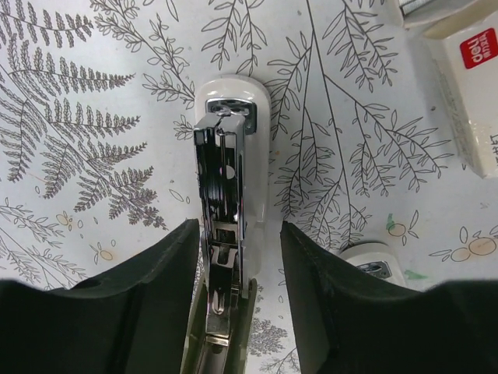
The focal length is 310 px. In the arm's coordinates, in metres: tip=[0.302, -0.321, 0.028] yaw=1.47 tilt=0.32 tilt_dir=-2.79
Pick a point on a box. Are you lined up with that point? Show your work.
Box: pixel (462, 40)
Going straight down, the gripper lands at: (240, 226)
Offset right in the picture ~ 0.065 m
Offset up in the picture ~ 0.086 m
Picture right, in the arm's axes = (cos(yaw), sin(yaw)) = (cos(1.47), sin(1.47)) = (0.101, 0.995)
Picture up, in the arm's axes = (-sin(yaw), cos(yaw)) = (-0.995, 0.101)
Move = offset right * picture right + offset up * picture up = 0.065 * (0.101, 0.995) + 0.086 * (-0.995, 0.101) = (-0.079, 0.073) m
Goal = tip + move = (0.302, -0.321) + (-0.079, 0.073) = (0.223, -0.248) m
Length of the move = sqrt((-0.079)**2 + 0.073**2) = 0.108 m
Lined up (within 0.02 m)? 0.108 >= 0.02, so no
